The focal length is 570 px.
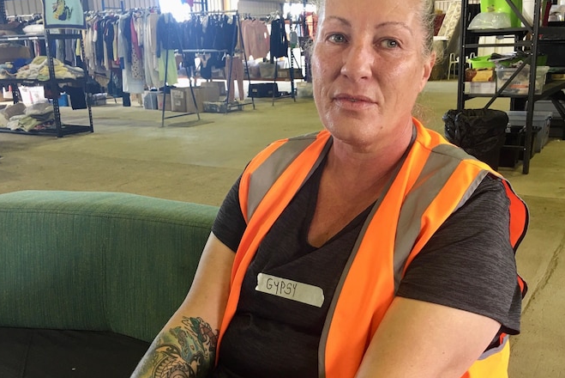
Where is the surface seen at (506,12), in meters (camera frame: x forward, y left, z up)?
(4.60, -1.83, 1.44)

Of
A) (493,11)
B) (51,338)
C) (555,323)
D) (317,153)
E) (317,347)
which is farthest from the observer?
(493,11)

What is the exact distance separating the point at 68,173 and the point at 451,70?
13286mm

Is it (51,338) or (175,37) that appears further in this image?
(175,37)

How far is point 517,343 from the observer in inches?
83.4

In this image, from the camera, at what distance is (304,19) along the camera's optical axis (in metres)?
10.8

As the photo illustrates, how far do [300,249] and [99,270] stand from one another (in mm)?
828

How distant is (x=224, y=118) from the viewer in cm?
851

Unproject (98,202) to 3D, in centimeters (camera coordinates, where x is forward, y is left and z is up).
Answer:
(167, 53, -4)

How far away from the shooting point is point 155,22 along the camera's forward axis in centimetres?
780

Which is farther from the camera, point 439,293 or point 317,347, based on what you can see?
point 317,347

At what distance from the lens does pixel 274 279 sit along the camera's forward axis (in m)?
1.02

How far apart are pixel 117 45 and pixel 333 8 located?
26.0 ft

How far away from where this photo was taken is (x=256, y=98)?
11.4 meters

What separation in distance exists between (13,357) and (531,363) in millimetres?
1667

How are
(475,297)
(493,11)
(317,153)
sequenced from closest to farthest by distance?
(475,297) < (317,153) < (493,11)

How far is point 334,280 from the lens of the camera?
3.11 ft

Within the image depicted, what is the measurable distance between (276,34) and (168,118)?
2.63 m

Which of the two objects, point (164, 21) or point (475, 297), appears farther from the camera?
point (164, 21)

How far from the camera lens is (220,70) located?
10380mm

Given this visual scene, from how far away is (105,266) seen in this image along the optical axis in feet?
5.34

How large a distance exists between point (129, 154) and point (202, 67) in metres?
4.35

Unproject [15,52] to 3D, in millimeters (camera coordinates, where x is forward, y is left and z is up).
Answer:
(7728, 3546, 1811)
